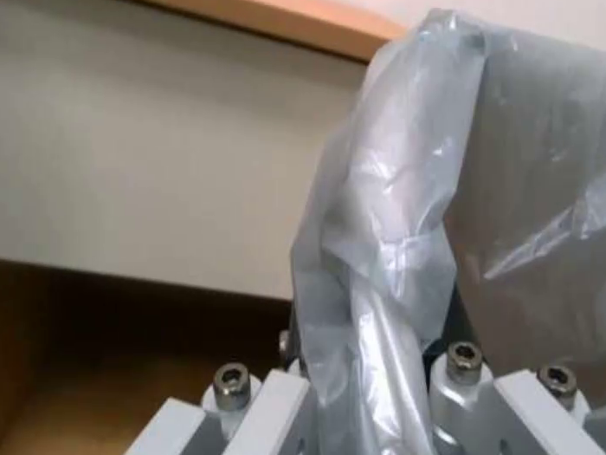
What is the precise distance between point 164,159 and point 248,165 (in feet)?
0.18

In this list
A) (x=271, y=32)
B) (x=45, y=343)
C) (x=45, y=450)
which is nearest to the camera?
(x=271, y=32)

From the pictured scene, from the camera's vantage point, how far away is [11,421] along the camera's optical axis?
0.46 m

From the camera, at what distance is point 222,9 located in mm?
246

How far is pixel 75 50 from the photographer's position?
259 mm

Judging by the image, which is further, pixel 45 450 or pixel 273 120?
pixel 45 450

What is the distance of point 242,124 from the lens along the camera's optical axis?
281 mm

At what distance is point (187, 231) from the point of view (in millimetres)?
301

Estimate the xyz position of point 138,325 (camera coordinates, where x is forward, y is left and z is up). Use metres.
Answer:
(0.600, 0.228, -0.103)

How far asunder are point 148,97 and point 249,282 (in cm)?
11.8

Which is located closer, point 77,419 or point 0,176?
point 0,176

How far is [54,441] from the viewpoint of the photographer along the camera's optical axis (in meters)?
0.45

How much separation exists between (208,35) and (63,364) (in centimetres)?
41.3

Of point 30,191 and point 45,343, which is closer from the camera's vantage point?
point 30,191

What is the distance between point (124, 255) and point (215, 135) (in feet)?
0.30

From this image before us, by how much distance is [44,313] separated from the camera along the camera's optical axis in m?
0.51

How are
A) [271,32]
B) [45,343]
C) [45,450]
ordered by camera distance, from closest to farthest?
[271,32] → [45,450] → [45,343]

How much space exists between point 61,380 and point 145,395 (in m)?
0.10

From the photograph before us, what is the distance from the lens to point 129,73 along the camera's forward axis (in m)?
0.27

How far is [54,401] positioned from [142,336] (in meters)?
0.12

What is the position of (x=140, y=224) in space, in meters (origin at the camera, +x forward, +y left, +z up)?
(0.297, 0.111, 0.002)

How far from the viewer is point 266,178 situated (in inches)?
11.56

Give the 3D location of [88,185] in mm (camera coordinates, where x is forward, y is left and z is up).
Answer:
(285, 140, 21)
